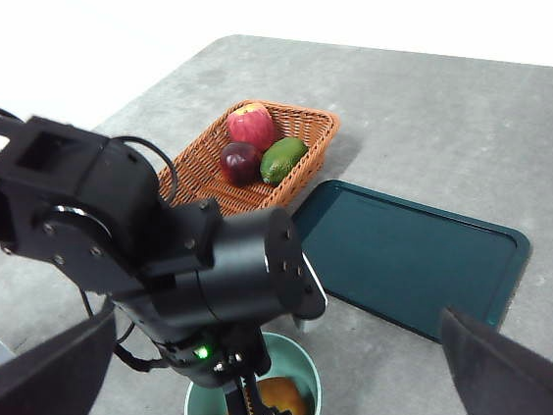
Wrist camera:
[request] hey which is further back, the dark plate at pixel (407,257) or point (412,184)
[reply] Point (412,184), I'd say.
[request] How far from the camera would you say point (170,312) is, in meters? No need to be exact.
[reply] That's 0.24 meters.
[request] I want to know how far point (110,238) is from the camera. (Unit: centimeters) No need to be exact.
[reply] Estimated at 21 centimeters.
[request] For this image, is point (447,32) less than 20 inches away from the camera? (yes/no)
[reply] No.
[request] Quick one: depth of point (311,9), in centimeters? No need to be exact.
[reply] Close to 90 centimeters.
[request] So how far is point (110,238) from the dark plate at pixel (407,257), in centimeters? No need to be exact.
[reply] roughly 37 centimeters
